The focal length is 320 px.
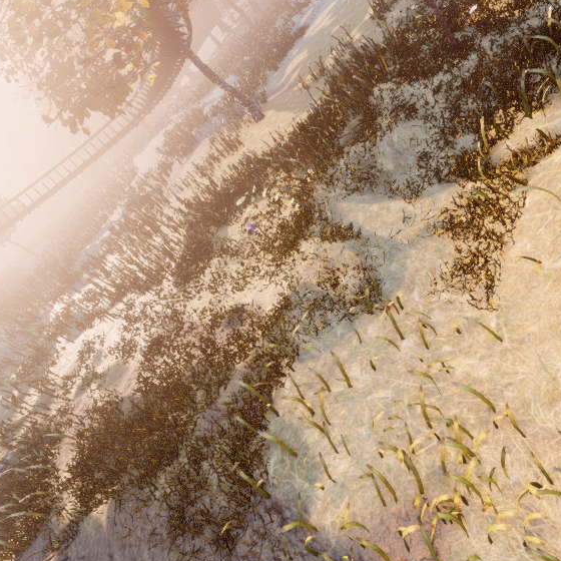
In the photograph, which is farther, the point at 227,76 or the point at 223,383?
the point at 227,76

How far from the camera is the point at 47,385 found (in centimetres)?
1627

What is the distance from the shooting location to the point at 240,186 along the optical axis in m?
17.5

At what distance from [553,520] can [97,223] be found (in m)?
36.3

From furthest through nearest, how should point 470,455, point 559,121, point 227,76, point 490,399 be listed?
point 227,76, point 559,121, point 490,399, point 470,455

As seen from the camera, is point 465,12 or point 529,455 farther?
point 465,12

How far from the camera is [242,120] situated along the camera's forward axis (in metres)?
22.7

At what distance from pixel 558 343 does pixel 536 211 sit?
9.45ft

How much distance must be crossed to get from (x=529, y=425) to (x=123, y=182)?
4189cm

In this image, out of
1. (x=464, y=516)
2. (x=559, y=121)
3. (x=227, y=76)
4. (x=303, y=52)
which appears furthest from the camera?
(x=227, y=76)

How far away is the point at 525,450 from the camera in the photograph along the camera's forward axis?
17.3 feet

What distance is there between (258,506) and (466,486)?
3844mm

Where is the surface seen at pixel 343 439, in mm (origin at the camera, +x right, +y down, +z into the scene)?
(1187, 3008, 6265)

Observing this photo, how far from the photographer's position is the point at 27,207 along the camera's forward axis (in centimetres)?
3051

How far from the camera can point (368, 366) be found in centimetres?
767

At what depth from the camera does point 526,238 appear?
269 inches

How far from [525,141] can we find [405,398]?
7149 mm

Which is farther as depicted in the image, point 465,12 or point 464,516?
point 465,12

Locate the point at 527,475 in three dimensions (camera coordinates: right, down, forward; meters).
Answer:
(3.79, 2.98, 5.12)

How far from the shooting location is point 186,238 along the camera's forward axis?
16082mm

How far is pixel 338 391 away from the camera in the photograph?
7.53 m

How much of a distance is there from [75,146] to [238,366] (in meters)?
89.9

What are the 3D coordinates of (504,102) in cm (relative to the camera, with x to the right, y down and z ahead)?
(674, -538, 955)
